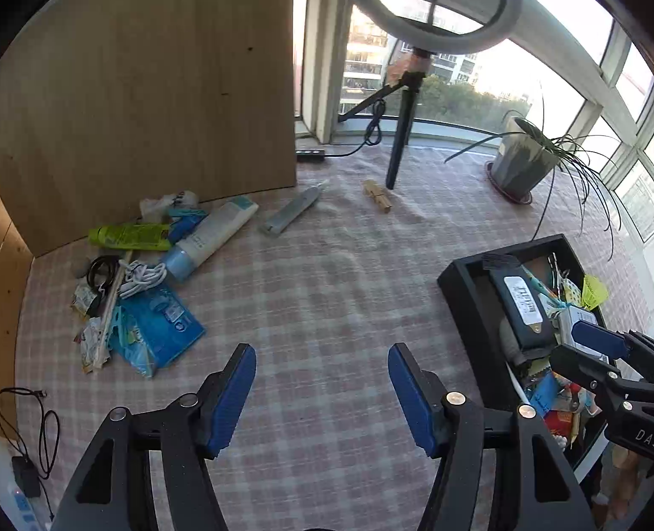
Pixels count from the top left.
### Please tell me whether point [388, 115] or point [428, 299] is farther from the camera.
Of point [388, 115] and point [428, 299], the more remote from the camera is point [388, 115].

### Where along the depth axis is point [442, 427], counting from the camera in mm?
Point [442, 427] lies at roughly 60 millimeters from the camera.

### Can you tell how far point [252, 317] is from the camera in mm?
Measured from the camera, point [252, 317] is 265 millimeters away.

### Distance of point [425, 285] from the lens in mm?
Point [425, 285] is at a depth of 304 millimeters.

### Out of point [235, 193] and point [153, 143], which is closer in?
Between point [235, 193] and point [153, 143], the lens is nearest to point [153, 143].

